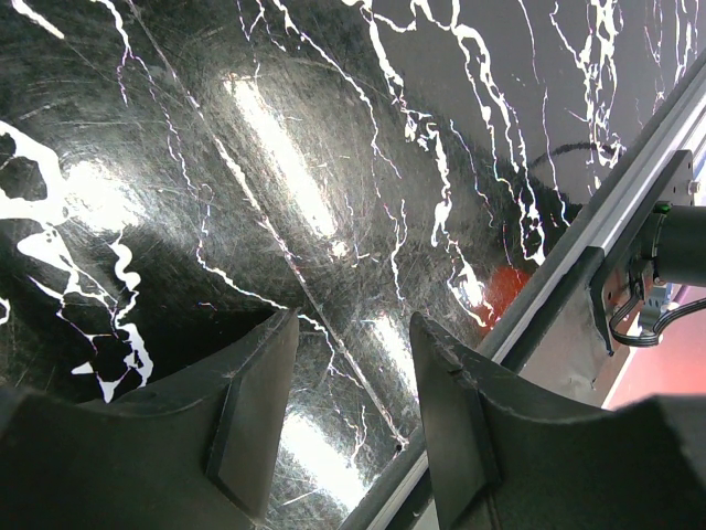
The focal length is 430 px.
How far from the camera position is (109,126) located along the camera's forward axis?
4.39 inches

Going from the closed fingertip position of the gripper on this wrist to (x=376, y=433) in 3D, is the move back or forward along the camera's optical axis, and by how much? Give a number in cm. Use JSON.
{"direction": "forward", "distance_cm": 4.1}

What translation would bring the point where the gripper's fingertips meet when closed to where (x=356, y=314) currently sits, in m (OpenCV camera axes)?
(0.003, -0.001, 0.024)

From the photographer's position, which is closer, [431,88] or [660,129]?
[431,88]

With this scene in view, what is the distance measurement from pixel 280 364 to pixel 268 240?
0.041 meters

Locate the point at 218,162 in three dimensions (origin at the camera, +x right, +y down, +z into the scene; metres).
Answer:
(-0.041, -0.032, 0.131)

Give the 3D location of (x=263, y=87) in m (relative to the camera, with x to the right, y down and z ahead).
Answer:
(-0.029, -0.058, 0.136)

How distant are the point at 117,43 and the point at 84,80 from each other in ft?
0.043

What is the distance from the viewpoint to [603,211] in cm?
31.7

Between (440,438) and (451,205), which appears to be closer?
(440,438)

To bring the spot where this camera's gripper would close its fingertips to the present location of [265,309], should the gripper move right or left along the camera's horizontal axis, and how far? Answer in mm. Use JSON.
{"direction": "left", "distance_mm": 29}

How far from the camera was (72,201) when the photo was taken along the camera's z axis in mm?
108

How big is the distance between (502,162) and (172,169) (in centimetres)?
16.5

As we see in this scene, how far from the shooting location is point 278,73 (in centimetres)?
13.9

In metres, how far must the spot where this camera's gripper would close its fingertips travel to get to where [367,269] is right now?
0.032

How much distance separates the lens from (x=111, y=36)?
10.9 cm

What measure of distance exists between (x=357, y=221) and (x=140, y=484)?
0.412 ft

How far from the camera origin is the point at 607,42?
0.912 ft

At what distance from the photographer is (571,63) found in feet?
0.832

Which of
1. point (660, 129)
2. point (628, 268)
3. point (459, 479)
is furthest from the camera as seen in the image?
point (660, 129)

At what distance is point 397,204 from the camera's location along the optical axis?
0.180 metres

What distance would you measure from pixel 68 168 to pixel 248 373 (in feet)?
0.229

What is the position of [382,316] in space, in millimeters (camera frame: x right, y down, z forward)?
(12, 20, 183)

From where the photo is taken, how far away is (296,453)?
164mm

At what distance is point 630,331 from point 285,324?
0.311 metres

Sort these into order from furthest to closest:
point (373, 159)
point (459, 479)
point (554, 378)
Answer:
point (554, 378) > point (373, 159) > point (459, 479)
